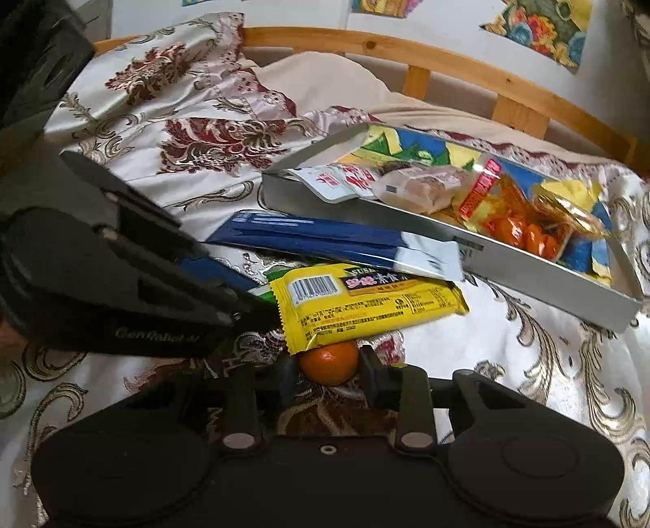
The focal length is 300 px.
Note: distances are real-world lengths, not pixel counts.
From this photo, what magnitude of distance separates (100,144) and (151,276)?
0.373 meters

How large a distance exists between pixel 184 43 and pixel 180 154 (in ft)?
0.974

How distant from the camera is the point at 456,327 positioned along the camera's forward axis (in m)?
0.169

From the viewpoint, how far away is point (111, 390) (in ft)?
0.398

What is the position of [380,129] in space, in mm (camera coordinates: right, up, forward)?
(75, 222, 404)

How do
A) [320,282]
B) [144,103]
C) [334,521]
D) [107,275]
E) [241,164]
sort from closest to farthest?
[334,521], [107,275], [320,282], [241,164], [144,103]

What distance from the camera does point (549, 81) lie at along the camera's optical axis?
1.310 feet

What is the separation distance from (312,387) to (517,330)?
129 millimetres

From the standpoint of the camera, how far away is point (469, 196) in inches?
9.29

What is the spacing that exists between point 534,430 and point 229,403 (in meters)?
0.075

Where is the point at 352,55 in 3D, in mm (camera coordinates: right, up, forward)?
(48, 458, 494)

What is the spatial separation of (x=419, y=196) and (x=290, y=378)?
162 mm

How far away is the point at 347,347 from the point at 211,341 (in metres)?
0.067

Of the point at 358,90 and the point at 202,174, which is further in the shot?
the point at 358,90

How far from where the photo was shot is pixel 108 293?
0.065 metres

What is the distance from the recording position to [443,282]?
179mm

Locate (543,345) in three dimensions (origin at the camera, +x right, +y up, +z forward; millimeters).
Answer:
(136, -41, 156)

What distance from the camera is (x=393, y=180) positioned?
0.726 feet

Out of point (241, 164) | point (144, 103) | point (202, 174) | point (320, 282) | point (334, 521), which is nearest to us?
point (334, 521)

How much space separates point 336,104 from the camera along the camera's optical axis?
1.474ft

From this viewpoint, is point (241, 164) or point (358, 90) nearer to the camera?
point (241, 164)

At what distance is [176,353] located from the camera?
93mm
